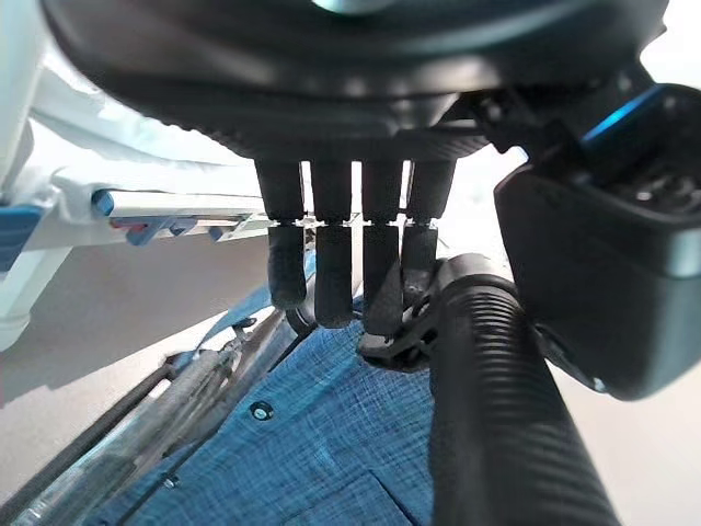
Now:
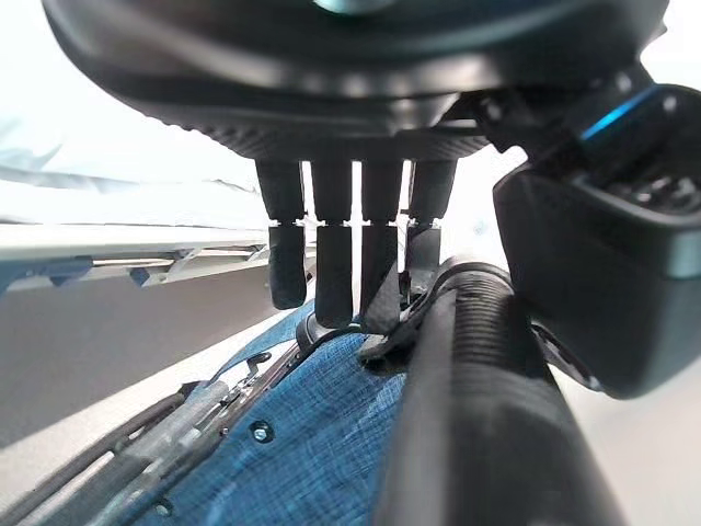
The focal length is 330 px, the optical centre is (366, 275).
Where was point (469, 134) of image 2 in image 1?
on the gripper
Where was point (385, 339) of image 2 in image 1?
on the gripper
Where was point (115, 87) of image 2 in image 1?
on the gripper
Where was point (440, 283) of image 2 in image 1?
on the gripper
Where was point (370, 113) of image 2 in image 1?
on the gripper
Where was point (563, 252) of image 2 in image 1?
on the gripper
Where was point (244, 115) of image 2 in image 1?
on the gripper
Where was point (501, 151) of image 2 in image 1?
on the gripper
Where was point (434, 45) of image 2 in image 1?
on the gripper
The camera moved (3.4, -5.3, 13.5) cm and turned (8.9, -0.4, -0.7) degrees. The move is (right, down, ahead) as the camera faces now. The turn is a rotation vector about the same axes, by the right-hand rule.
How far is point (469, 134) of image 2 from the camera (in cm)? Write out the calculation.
In image 1: it moves with the camera, so can't triangulate
Depth by eye ≈ 7.7 cm
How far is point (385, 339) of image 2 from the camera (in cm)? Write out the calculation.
In image 1: it moves with the camera, so can't triangulate
Depth by eye ≈ 11.7 cm
